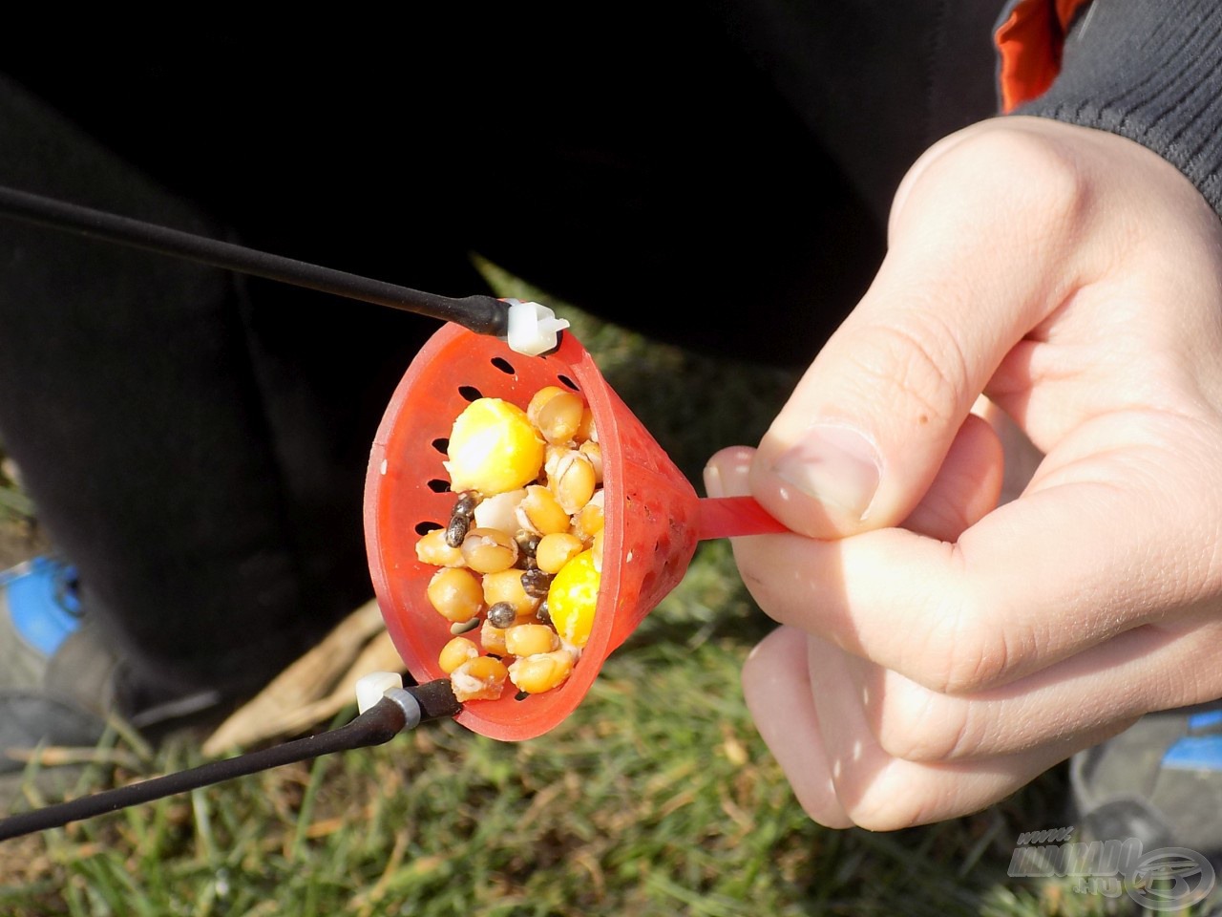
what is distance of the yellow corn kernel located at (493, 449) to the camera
It's about 25.7 centimetres away.
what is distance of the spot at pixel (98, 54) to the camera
It's about 31.2 centimetres away.
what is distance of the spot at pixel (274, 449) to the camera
It's about 37.1 centimetres away.
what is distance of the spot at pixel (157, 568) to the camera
It's about 37.7 centimetres away.
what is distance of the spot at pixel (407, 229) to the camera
It's about 37.4 centimetres away.
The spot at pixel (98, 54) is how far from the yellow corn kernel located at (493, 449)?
roughly 11.6 centimetres
